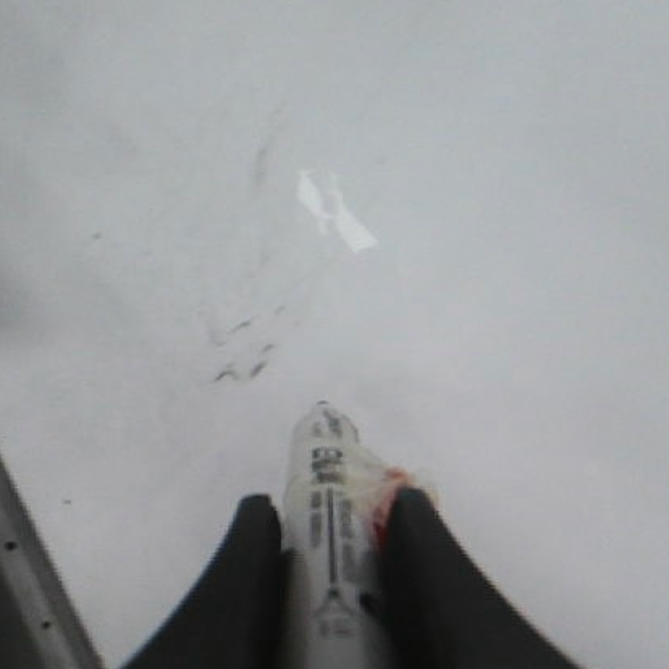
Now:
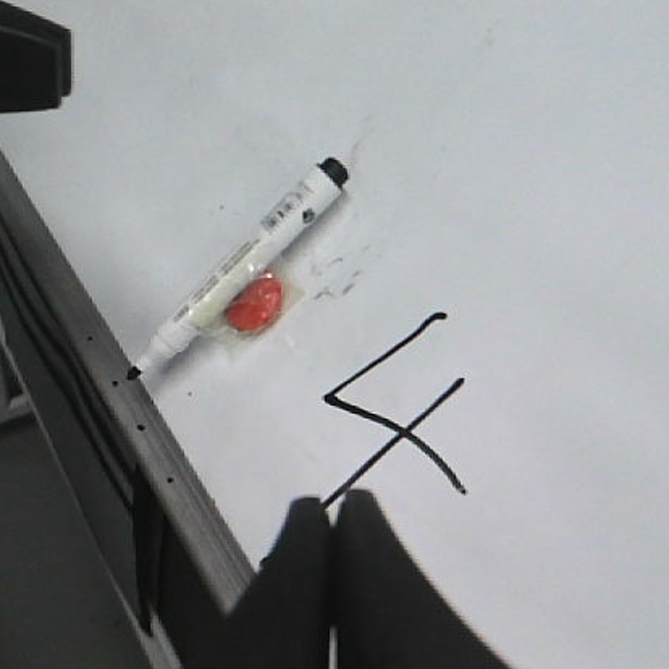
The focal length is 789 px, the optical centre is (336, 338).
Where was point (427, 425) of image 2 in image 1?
hidden
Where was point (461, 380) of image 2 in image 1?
hidden
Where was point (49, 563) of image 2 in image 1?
hidden
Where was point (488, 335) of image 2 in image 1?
[451, 457]
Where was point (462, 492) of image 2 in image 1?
out of view
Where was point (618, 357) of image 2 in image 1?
[640, 513]
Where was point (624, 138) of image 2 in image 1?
[642, 154]
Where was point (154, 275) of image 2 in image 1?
[22, 330]
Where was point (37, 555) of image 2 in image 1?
hidden
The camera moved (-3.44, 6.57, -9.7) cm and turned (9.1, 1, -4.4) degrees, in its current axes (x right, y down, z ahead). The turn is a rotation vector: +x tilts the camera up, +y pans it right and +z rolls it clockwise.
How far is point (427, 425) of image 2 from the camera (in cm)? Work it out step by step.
Match in image 1: hidden, so can't triangulate
Estimated depth ≈ 29.5 cm
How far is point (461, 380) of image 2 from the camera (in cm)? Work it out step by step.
Match in image 1: hidden, so can't triangulate
Estimated depth ≈ 29.4 cm
